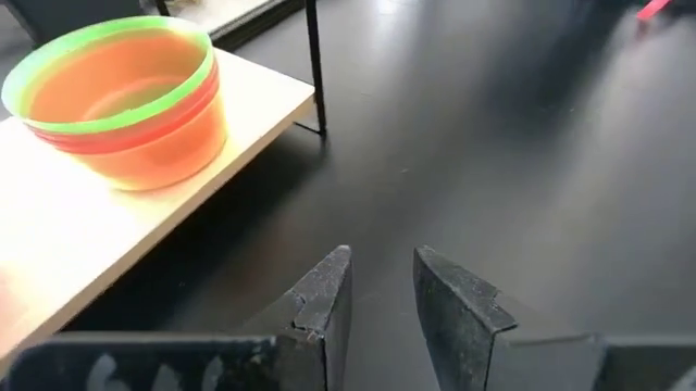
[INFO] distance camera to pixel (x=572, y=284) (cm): 23.4
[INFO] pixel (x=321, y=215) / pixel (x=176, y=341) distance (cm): 24.7
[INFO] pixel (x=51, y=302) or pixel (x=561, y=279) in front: pixel (x=51, y=302)
